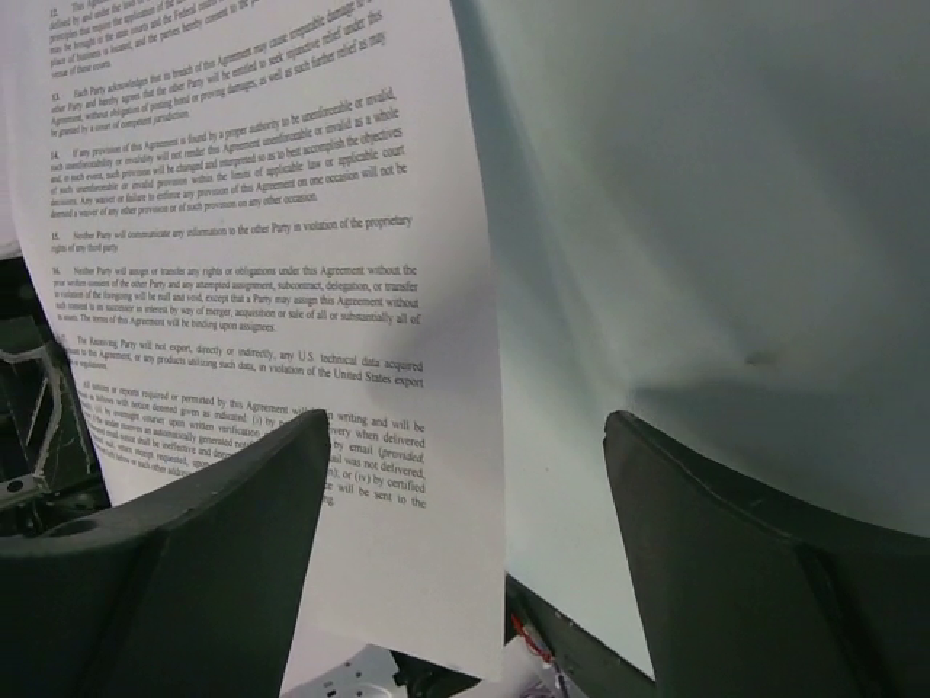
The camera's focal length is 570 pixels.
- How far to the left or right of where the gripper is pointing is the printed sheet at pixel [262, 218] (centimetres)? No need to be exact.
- 6 centimetres left
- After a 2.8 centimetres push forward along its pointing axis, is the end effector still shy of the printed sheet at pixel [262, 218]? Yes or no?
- yes
